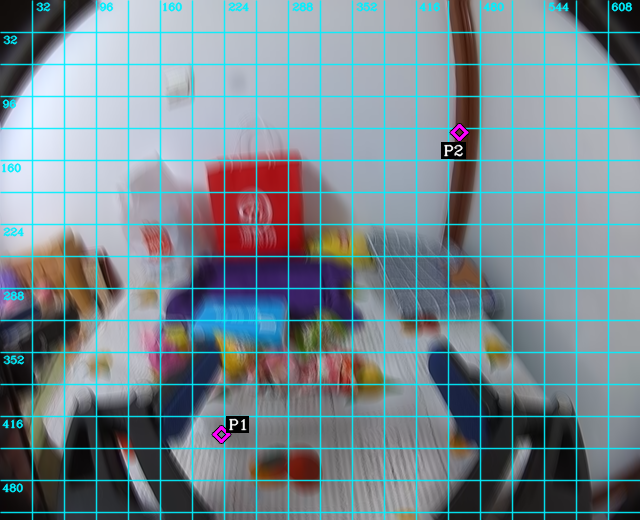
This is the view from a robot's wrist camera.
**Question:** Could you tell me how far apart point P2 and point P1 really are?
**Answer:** It comes to 33.4 inches.

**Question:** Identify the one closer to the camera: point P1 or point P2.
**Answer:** The closer one is point P1.

